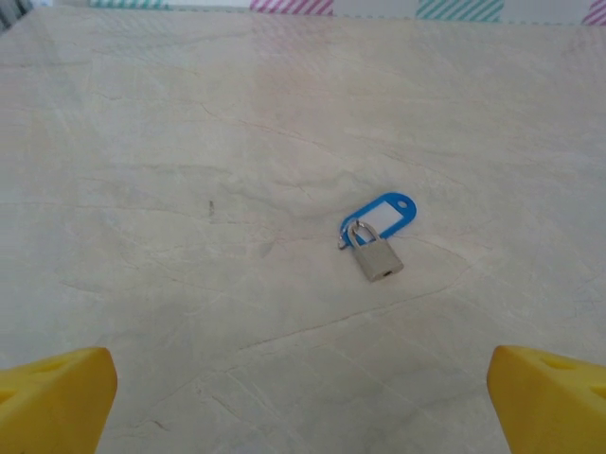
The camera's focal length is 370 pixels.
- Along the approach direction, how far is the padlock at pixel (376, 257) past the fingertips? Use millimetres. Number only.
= 89
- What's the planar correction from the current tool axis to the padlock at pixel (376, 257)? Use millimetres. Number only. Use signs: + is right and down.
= [38, 20]
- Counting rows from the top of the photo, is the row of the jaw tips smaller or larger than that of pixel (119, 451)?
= smaller
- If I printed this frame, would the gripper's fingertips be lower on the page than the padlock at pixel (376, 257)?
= yes
